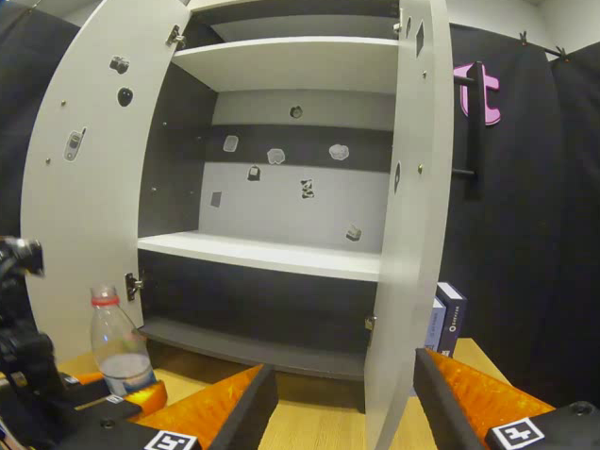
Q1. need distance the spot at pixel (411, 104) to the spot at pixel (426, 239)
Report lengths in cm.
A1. 19.6

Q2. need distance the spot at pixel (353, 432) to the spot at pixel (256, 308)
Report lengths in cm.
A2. 43.2

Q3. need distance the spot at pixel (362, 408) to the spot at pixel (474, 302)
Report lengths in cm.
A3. 55.8

